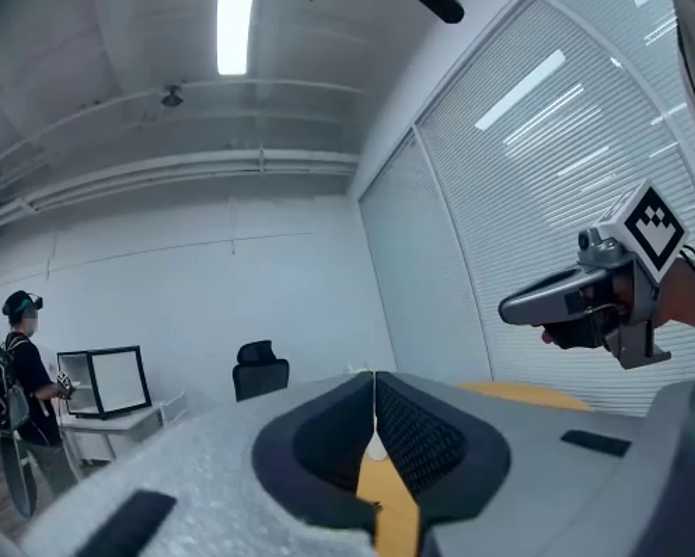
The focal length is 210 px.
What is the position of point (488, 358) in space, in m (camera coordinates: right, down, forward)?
(0.776, 0.460, 0.994)

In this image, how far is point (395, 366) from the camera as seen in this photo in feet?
6.679

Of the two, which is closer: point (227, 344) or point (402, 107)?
point (402, 107)

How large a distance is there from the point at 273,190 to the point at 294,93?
1.130 metres

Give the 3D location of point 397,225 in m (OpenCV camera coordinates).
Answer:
(0.399, -0.434, 1.643)

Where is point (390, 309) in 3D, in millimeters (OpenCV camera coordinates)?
(398, 293, 1943)

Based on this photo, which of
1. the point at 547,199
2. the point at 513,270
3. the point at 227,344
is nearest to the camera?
the point at 547,199

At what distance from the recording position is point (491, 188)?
854mm

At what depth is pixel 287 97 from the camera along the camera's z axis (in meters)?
1.886

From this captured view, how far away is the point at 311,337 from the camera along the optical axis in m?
2.047

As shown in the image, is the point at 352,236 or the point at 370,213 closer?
the point at 370,213

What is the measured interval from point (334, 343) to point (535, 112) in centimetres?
225.4

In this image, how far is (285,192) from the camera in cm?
229.2

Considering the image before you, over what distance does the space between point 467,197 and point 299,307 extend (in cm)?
172.8

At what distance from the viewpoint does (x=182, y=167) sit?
1.561 meters

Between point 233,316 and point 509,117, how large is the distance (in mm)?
2456

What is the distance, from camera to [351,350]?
2.106 m

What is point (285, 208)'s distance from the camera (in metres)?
2.252

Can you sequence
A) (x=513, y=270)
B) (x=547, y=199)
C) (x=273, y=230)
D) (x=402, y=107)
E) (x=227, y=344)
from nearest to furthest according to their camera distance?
(x=547, y=199)
(x=513, y=270)
(x=402, y=107)
(x=227, y=344)
(x=273, y=230)

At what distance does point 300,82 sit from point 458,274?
1839mm

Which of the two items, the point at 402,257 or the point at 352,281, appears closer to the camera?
the point at 402,257

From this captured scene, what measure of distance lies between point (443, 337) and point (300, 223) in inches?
70.90

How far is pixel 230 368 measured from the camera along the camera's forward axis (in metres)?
1.783
